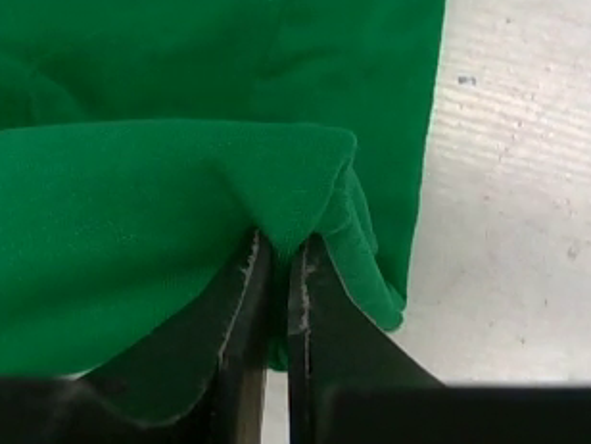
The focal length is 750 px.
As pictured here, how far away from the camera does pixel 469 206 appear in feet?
0.952

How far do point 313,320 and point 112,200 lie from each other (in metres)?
0.065

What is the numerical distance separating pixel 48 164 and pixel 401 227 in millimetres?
160

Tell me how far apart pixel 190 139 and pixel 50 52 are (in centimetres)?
17.5

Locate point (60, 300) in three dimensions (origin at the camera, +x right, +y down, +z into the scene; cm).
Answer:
(-4.9, 1.6, 15.9)

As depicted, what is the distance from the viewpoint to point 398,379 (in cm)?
8.1

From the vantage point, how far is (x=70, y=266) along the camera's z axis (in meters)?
0.155

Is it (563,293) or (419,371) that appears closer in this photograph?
(419,371)

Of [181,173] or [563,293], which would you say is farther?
[563,293]

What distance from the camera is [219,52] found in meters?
0.287

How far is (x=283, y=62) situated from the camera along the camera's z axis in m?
0.283

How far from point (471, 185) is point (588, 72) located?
0.062 metres

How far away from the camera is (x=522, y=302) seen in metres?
0.292

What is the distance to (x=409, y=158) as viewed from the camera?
0.922 feet

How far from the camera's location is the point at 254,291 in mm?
114

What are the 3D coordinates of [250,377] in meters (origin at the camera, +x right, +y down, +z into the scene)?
(-0.005, 0.017, 0.082)

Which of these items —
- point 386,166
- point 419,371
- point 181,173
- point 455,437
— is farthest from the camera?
point 386,166

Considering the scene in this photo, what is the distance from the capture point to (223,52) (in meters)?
0.287

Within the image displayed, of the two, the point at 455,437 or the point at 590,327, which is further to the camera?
the point at 590,327

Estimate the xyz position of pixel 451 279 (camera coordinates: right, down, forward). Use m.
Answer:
(0.061, 0.022, 0.294)

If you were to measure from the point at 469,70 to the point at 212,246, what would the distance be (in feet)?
0.558

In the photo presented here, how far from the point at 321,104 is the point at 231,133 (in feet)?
0.470

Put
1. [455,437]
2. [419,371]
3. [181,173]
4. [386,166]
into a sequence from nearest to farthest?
[455,437] → [419,371] → [181,173] → [386,166]
